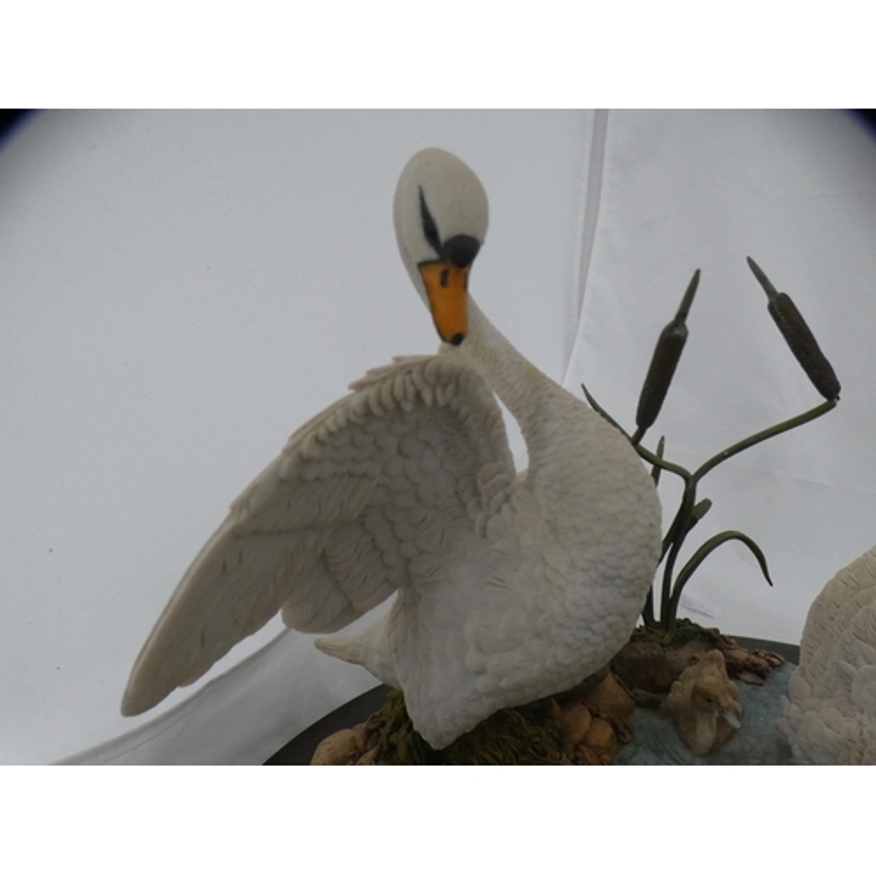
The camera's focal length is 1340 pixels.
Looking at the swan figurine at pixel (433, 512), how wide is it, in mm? 185 mm
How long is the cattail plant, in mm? 144 mm
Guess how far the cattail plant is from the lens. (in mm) 551 mm
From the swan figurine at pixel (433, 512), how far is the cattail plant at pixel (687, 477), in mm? 122 mm
